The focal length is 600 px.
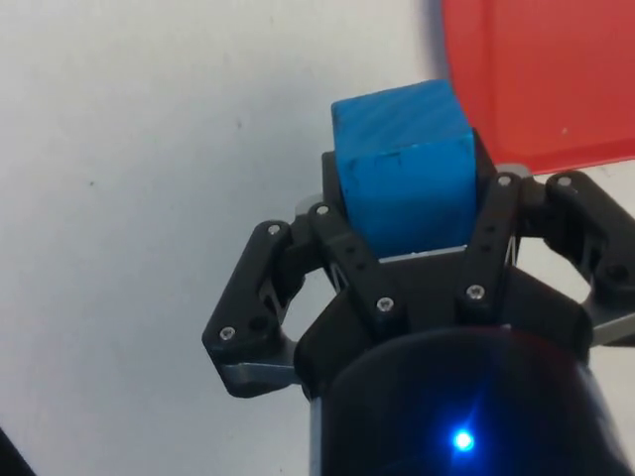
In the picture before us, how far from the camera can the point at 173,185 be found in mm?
439

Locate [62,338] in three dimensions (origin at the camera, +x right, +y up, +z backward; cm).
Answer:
(-22.1, -7.7, -52.2)

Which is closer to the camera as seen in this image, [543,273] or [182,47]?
[182,47]

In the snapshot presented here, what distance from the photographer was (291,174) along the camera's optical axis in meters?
0.433

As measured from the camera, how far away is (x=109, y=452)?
23.87 inches

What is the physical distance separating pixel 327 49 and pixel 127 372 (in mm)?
337

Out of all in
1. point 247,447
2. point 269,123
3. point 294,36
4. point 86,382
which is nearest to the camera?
point 294,36

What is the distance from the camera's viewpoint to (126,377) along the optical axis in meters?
0.548

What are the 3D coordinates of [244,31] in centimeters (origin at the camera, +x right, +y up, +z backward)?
(-4.6, 13.5, -37.7)

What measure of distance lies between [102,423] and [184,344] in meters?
0.136

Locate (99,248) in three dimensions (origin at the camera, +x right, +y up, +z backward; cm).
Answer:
(-17.0, 0.0, -46.9)

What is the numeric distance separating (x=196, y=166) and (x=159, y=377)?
219mm

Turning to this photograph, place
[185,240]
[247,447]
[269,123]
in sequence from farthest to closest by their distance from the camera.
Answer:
[247,447] > [185,240] > [269,123]

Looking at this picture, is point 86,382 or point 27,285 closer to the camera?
point 27,285

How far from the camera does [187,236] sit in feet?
1.521

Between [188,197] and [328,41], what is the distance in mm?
152

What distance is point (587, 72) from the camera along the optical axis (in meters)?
0.386

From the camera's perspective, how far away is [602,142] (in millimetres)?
413

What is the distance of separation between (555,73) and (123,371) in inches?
16.67

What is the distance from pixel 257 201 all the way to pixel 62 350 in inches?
9.12

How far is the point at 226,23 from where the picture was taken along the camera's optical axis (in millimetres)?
374

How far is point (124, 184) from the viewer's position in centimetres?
43.8

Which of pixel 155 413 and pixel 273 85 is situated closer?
pixel 273 85
